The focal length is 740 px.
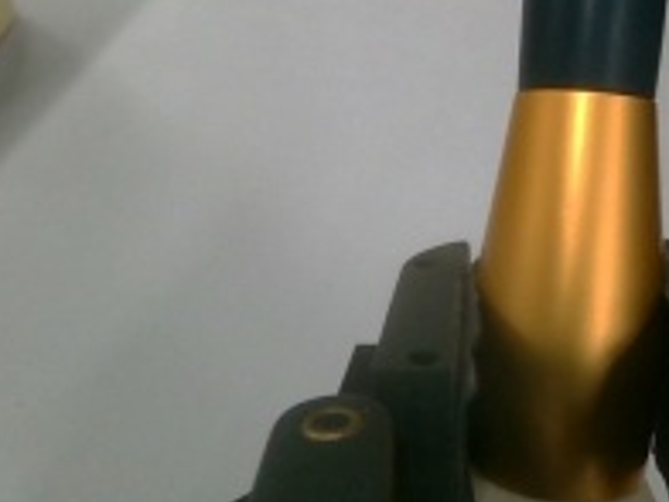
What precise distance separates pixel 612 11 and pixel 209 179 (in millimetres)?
166

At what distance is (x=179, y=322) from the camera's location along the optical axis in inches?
7.90

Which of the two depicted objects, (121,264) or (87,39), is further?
(87,39)

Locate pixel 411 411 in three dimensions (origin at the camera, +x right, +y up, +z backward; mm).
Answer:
(7, -14, -66)

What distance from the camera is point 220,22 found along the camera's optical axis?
25.2 cm

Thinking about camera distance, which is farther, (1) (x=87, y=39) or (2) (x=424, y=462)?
(1) (x=87, y=39)

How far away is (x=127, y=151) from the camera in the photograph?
22.7 centimetres

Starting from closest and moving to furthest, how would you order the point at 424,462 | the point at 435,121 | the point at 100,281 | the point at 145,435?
the point at 424,462
the point at 145,435
the point at 100,281
the point at 435,121

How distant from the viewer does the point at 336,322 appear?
0.653 ft

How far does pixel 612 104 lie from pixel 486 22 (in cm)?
19.7

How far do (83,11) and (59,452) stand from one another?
14.1 centimetres

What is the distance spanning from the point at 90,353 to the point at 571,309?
15.2 centimetres

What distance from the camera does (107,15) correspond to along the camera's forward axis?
25.3 cm

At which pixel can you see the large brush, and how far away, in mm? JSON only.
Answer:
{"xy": [581, 189], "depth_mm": 70}

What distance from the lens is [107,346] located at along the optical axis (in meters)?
0.20

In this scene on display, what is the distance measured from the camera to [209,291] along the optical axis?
0.20 m

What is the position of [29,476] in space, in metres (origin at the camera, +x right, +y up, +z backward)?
(-0.067, -0.051, -0.183)

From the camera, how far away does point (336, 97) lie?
237 millimetres
